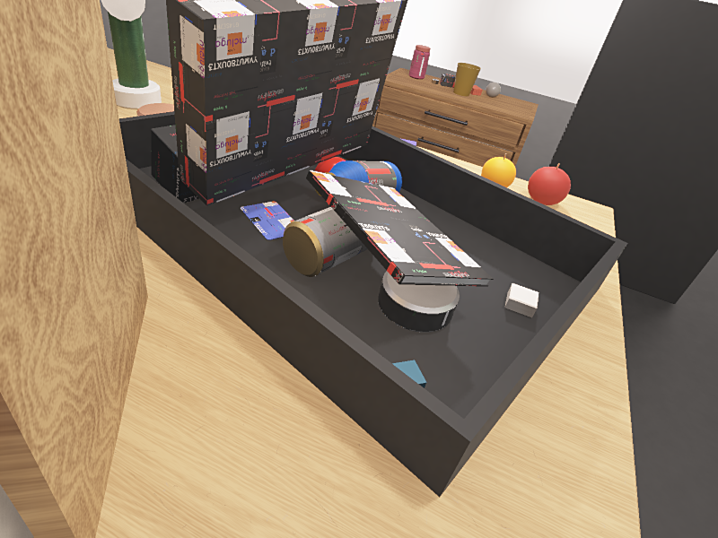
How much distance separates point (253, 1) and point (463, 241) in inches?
15.45

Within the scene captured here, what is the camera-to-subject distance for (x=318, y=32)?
0.470 m

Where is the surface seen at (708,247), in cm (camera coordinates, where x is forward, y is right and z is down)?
(162.7, 128.8, -7.8)

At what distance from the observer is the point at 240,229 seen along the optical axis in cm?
56.6

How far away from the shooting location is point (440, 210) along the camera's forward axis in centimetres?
69.9

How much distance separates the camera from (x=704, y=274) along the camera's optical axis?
2.020 meters

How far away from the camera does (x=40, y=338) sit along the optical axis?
0.660 ft

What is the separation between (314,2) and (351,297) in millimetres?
313

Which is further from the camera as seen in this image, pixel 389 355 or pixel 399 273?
pixel 389 355

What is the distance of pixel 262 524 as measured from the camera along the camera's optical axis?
0.975 ft

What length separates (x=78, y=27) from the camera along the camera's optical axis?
0.254 meters

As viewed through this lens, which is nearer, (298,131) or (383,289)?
(383,289)

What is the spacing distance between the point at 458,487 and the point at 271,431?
15.2 centimetres

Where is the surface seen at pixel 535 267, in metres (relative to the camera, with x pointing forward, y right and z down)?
(0.608, 0.243, -0.002)

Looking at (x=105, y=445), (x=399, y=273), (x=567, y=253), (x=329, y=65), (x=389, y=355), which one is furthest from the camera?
(x=567, y=253)

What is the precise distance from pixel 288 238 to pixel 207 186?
0.358 ft

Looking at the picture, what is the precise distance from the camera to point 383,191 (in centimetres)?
55.7

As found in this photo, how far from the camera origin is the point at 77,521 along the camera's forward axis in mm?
246

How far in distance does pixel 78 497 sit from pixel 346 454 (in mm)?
179

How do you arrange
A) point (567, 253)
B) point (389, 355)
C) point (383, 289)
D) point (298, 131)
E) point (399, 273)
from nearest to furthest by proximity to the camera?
1. point (399, 273)
2. point (389, 355)
3. point (383, 289)
4. point (298, 131)
5. point (567, 253)

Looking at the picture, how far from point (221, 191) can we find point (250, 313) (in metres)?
0.175

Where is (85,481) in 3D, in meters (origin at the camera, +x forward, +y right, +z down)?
(0.259, -0.160, 0.125)
